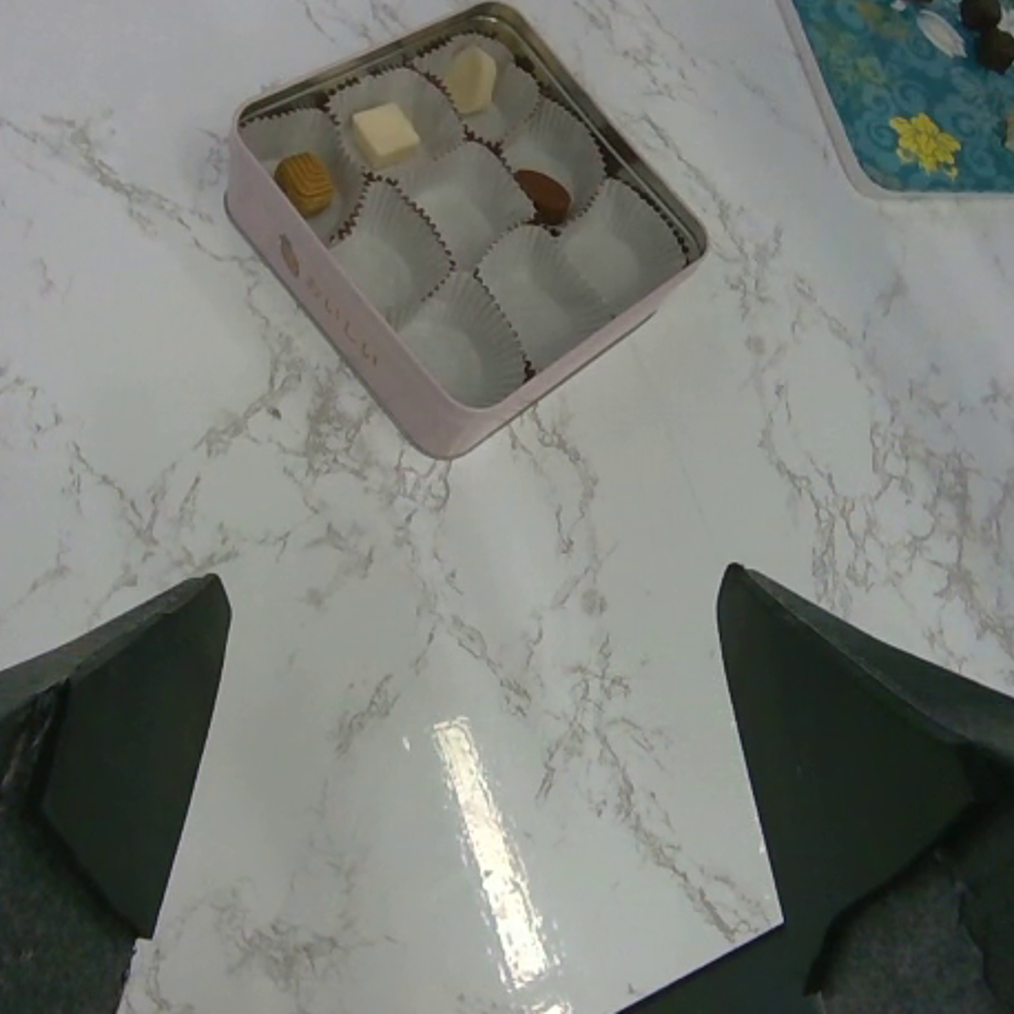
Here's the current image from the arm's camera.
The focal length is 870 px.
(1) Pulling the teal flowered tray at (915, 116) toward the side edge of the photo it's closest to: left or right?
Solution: right
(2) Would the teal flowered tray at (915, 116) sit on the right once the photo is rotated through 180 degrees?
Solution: no
